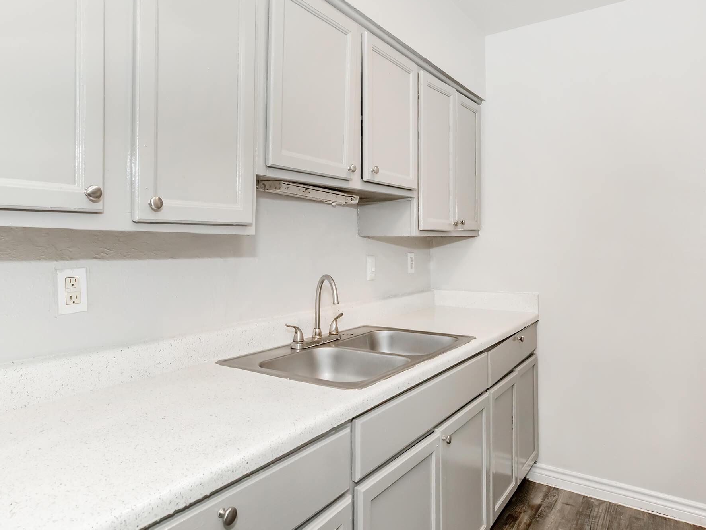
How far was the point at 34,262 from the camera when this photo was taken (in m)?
1.19

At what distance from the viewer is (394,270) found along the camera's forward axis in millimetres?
2704

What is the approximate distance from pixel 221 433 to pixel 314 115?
1.05 meters

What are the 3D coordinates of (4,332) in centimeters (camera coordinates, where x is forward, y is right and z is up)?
(113, -81, -16)

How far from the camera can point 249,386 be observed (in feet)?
4.32

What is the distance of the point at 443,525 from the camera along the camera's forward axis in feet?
5.43

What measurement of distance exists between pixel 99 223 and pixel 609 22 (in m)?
2.65

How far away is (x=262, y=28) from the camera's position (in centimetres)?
142

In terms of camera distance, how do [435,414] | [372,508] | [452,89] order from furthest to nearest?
[452,89], [435,414], [372,508]

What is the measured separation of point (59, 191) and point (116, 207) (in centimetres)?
13

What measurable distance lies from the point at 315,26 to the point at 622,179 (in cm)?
177

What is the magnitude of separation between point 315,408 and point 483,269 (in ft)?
6.60

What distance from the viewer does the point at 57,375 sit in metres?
1.20

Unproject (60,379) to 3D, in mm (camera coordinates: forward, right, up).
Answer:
(1203, -726, -284)

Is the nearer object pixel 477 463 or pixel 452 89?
pixel 477 463

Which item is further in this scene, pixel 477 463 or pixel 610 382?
pixel 610 382

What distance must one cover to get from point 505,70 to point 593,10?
0.48 m

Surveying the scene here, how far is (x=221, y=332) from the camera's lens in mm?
1633

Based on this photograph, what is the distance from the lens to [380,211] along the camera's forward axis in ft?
7.71

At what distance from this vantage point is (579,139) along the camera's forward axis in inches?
105

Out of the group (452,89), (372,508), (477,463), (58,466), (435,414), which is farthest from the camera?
(452,89)

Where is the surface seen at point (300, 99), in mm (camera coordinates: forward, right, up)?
(1562, -166, 512)
